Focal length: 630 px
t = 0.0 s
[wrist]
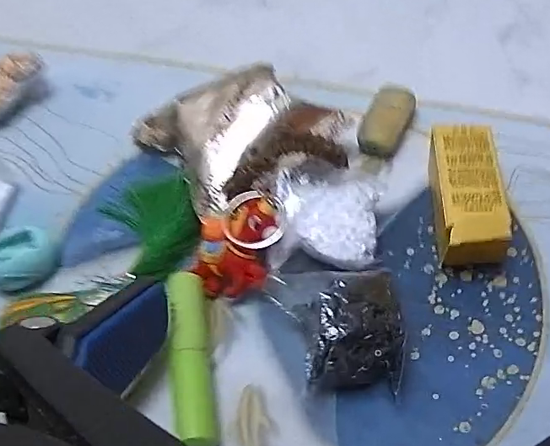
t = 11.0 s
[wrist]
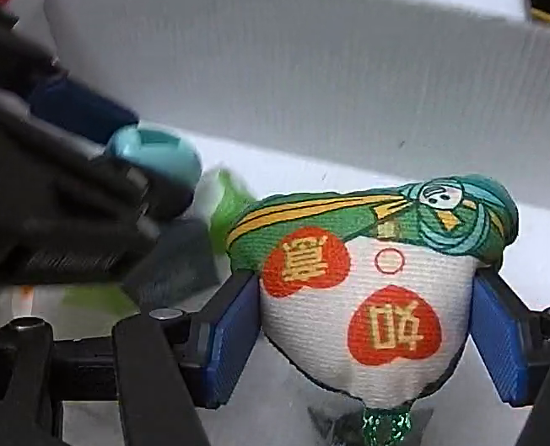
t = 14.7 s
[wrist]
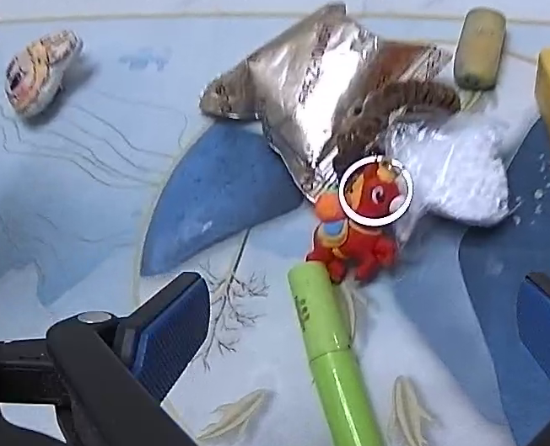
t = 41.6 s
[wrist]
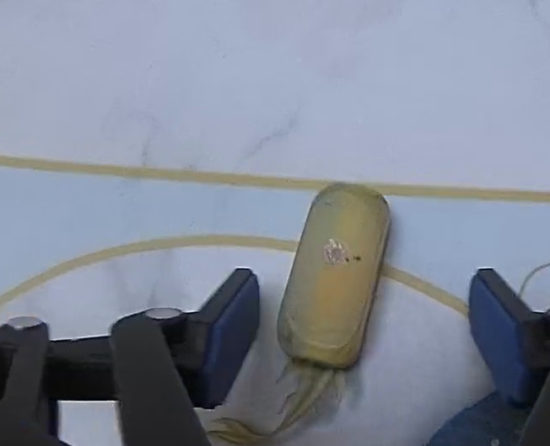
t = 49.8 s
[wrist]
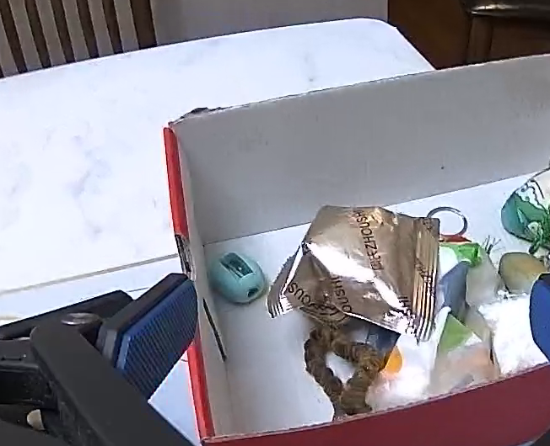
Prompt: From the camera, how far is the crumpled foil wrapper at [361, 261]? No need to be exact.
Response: 34 cm.

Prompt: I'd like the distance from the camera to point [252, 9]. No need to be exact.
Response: 136 cm.

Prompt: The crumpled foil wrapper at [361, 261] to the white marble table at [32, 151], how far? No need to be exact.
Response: 34 cm.

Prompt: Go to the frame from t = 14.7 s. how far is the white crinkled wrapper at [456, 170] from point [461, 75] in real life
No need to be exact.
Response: 7 cm.

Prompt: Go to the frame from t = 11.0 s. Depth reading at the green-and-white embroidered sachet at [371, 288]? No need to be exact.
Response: 13 cm.

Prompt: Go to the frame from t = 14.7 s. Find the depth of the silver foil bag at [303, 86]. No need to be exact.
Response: 28 cm.

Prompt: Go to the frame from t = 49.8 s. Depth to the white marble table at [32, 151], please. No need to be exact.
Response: 54 cm.

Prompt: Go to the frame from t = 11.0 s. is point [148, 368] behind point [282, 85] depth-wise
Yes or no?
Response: No.

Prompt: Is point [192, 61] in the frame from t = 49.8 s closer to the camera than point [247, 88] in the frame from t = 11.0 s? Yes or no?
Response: No.

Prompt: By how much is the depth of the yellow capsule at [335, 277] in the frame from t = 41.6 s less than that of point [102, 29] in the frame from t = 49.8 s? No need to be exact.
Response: 104 cm.

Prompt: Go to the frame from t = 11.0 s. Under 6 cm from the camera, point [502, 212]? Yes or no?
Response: No.

